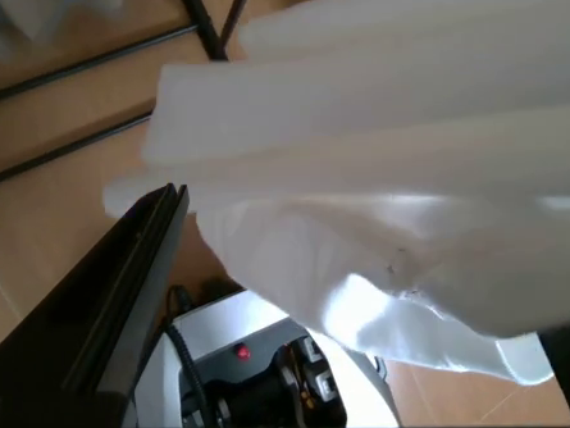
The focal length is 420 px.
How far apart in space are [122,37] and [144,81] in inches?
4.41

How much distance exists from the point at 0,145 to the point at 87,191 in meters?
0.20

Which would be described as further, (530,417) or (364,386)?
(530,417)

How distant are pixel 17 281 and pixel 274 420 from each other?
0.66 metres

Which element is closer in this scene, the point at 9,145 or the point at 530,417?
the point at 9,145

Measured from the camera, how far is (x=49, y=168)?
989mm

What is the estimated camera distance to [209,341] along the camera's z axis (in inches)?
34.21

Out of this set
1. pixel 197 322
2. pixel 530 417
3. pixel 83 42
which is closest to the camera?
pixel 197 322

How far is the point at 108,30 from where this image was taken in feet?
3.34

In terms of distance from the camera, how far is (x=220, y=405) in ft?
3.01

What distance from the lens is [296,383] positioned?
0.99 metres

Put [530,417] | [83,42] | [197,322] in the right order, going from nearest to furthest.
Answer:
[197,322] < [83,42] < [530,417]

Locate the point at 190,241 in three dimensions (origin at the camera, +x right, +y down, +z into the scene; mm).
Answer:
(-240, 69, 1085)

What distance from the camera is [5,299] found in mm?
961

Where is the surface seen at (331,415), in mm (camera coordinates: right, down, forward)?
(115, 499, 1033)

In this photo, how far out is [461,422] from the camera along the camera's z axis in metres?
1.29

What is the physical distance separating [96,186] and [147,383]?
474 mm

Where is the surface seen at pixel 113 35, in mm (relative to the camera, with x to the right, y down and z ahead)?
(-411, -431, 1023)

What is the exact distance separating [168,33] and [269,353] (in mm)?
803

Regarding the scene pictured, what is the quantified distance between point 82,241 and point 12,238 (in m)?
0.14

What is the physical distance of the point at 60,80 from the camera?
991 millimetres

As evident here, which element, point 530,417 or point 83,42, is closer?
point 83,42

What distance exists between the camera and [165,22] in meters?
1.06
